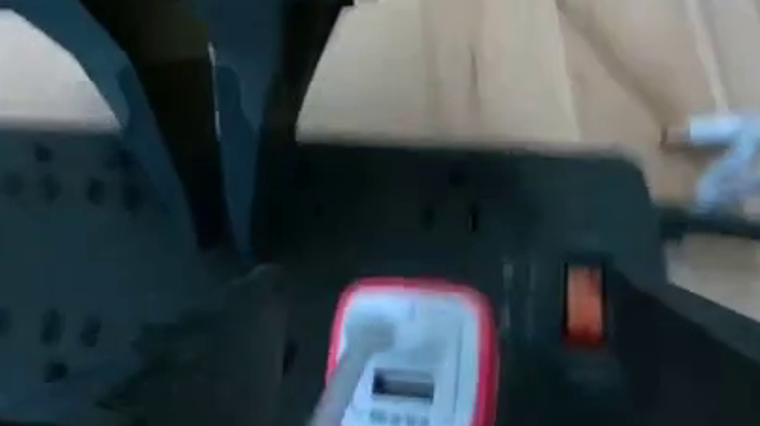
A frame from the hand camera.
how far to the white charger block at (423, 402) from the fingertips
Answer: 27 millimeters
